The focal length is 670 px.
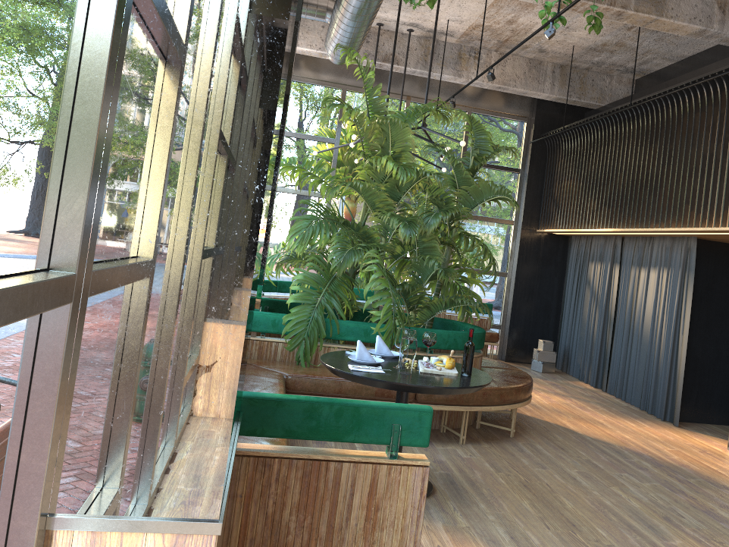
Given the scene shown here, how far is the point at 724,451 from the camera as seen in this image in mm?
6150

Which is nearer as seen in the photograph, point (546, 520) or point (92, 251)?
point (92, 251)

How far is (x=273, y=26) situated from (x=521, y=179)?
29.6 feet

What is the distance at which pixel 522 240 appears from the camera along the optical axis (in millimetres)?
10118

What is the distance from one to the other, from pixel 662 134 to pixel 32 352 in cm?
693

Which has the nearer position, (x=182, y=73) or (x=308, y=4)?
(x=182, y=73)

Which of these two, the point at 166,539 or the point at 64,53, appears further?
the point at 166,539

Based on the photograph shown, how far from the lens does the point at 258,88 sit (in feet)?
5.47

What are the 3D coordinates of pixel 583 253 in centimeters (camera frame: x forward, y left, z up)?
(960, -320, 29)

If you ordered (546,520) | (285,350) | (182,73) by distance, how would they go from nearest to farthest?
(182,73) → (546,520) → (285,350)

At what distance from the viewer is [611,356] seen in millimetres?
8472

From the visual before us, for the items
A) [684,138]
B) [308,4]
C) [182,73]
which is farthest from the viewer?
[308,4]

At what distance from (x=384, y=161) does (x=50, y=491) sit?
176 inches

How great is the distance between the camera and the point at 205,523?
5.60 ft

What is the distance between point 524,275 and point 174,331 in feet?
29.4

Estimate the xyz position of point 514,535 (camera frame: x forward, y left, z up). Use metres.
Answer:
(3.78, -0.84, -1.45)

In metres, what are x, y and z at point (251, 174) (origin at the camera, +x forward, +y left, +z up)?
(1.68, 0.28, 0.24)

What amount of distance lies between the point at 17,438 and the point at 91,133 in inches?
26.7

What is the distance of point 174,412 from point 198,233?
432 mm

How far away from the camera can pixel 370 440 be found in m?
2.82

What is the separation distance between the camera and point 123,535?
169cm

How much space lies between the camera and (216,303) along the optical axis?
1.69 m

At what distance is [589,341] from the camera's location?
29.6ft
